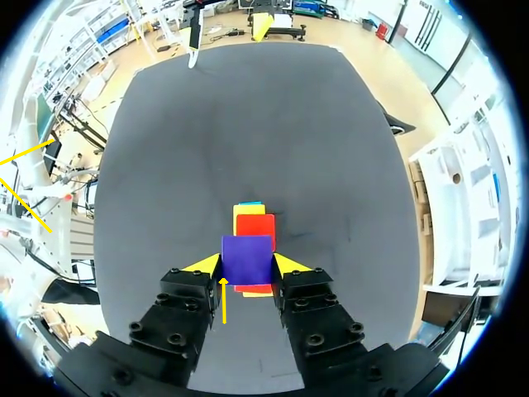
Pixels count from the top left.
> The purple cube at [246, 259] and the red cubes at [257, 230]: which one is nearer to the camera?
purple cube
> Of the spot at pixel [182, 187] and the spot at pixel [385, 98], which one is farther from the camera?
spot at pixel [385, 98]
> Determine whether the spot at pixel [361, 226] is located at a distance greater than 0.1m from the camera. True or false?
True
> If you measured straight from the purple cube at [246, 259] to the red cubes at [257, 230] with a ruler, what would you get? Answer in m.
0.033
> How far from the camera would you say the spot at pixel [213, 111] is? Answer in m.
0.311
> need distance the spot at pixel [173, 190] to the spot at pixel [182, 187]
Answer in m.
0.016
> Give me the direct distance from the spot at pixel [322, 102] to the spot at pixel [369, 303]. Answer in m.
0.388
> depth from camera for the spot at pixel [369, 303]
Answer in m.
0.198
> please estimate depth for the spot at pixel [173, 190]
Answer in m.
0.268
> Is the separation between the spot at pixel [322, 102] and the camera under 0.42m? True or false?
True
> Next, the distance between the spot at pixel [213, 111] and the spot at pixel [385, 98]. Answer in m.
2.031
